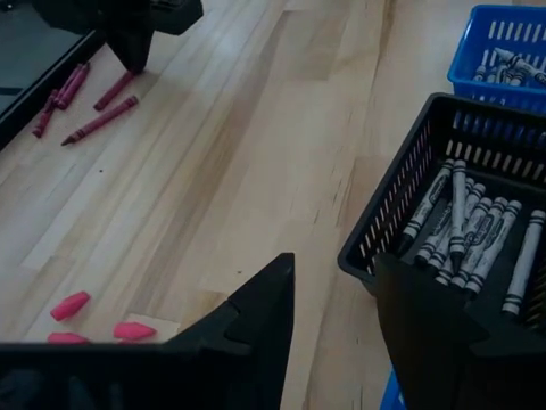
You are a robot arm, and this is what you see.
Which side would I find the black basket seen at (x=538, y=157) on relative to my fingers, left or right?
Relative to the gripper, the black basket is on the right.
Which side would I find the maroon crayon seen at (x=131, y=101) on relative to my fingers, left or right?
Relative to the gripper, the maroon crayon seen at (x=131, y=101) is on the left.
Which side would I find the white crayon seen at (x=523, y=267) on relative to my fingers, left or right?
Relative to the gripper, the white crayon seen at (x=523, y=267) is on the right.
